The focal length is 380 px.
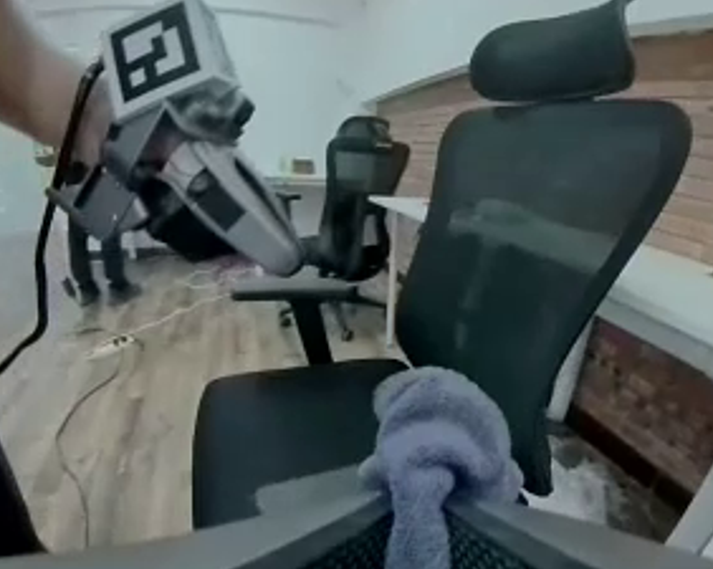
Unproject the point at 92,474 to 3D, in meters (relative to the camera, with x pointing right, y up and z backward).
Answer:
(-0.856, -0.573, -1.040)

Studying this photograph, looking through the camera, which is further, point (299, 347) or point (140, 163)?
point (299, 347)

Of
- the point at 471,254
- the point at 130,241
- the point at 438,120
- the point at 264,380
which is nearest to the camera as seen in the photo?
the point at 471,254

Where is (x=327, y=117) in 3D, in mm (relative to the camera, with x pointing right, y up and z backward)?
(-289, 1504, -3363)

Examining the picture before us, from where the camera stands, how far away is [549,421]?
4.198 feet

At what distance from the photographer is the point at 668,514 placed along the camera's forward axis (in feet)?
2.62

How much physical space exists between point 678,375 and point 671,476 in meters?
0.33

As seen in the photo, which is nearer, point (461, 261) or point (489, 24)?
point (461, 261)

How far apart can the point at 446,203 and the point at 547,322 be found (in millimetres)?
354

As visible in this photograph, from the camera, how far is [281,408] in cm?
67.2

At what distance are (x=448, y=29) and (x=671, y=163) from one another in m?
1.91

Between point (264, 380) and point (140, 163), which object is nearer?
point (140, 163)

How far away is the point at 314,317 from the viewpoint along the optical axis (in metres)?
0.82

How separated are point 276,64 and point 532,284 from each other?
337.9 centimetres

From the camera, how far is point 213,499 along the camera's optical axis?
47.8 centimetres

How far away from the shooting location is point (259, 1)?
2901 mm

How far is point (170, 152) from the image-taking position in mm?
224

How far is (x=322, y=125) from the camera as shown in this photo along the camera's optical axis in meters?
3.38

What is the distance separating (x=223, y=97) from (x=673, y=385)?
4.130 ft

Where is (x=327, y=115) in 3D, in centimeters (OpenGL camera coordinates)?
(-29.0, 152.5, -335.6)

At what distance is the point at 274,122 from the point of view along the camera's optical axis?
327.1 cm

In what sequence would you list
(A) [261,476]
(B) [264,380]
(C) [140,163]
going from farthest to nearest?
(B) [264,380]
(A) [261,476]
(C) [140,163]

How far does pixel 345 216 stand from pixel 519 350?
1.44 m
